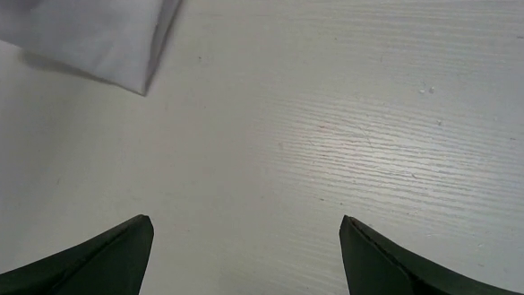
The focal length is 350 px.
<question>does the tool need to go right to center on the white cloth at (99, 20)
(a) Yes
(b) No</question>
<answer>b</answer>
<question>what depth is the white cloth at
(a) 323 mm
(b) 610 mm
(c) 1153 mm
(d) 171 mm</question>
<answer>a</answer>
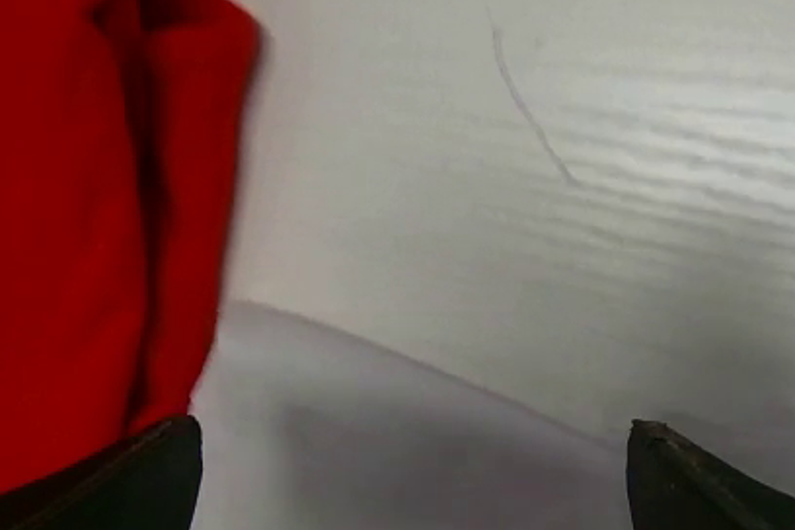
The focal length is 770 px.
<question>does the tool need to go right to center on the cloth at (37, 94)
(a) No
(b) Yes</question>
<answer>a</answer>
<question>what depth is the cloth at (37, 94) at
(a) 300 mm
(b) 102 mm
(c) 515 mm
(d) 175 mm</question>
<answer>d</answer>
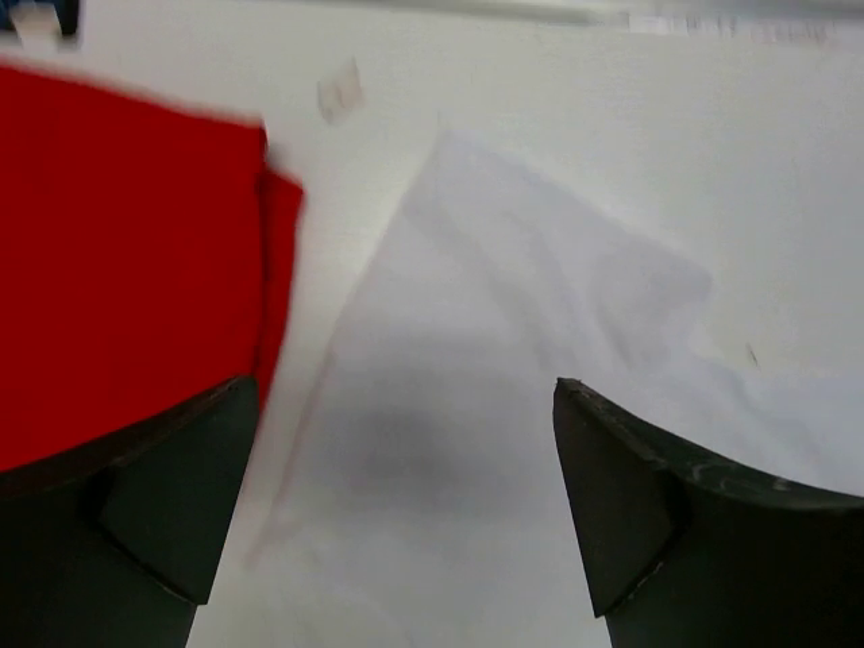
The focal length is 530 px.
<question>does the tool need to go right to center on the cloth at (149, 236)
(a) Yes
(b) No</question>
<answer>b</answer>
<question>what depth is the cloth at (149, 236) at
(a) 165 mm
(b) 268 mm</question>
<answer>b</answer>
